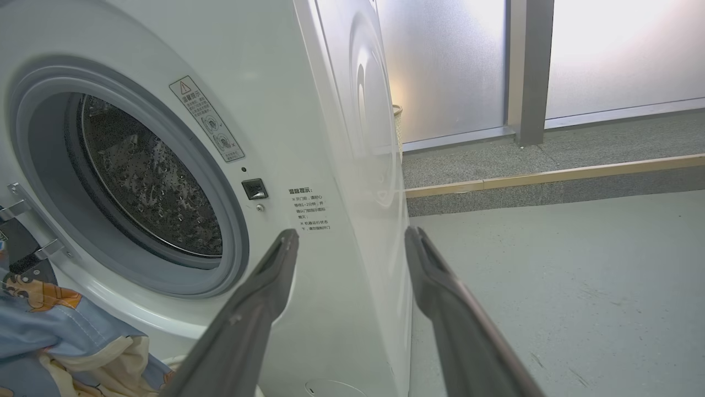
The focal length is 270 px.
Range to the surface at column 260, row 331?
(a) 13.0 cm
(b) 7.1 cm
-> b
Range to the surface at column 291, row 195?
(a) 25.0 cm
(b) 36.0 cm
-> a
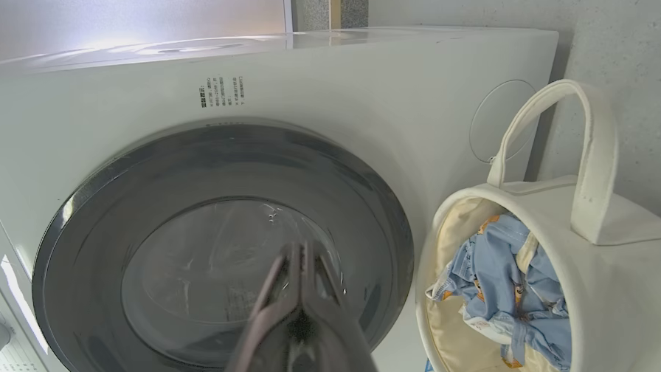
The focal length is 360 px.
Range to the surface at column 552, row 170?
(a) 95.5 cm
(b) 163.7 cm
(c) 280.4 cm
(d) 55.8 cm
-> d
Range to the surface at column 215, row 370?
(a) 55.2 cm
(b) 32.0 cm
-> a
